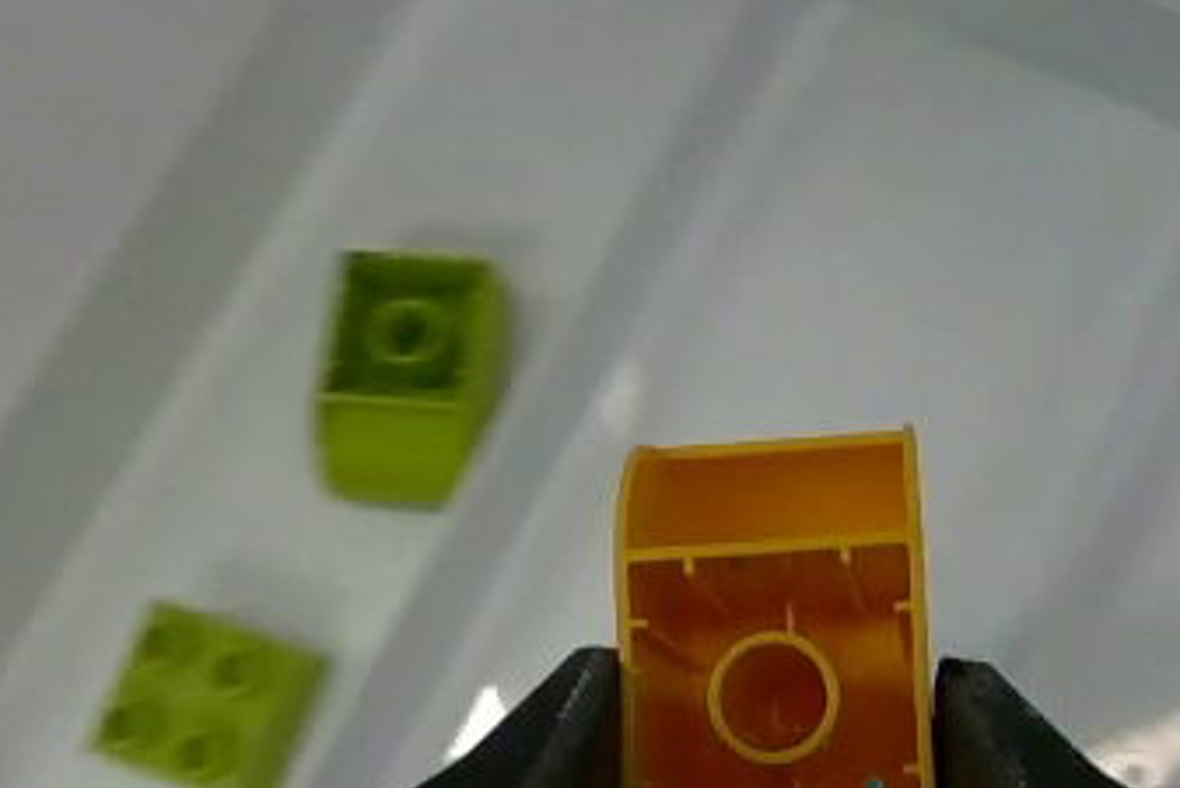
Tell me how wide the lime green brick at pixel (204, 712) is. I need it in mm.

34 mm

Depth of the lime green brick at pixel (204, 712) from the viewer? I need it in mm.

257 mm

